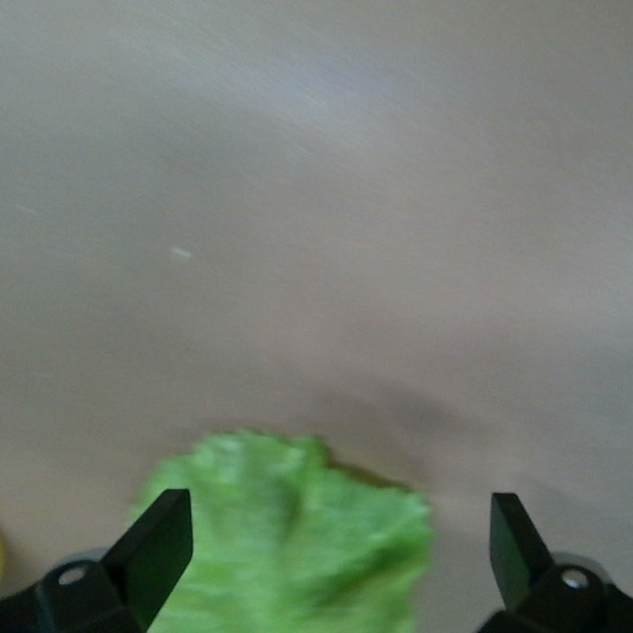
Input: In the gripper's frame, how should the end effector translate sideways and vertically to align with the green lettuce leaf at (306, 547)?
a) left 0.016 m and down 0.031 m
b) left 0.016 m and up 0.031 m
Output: a
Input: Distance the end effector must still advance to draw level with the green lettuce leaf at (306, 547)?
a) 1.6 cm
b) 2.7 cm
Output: b
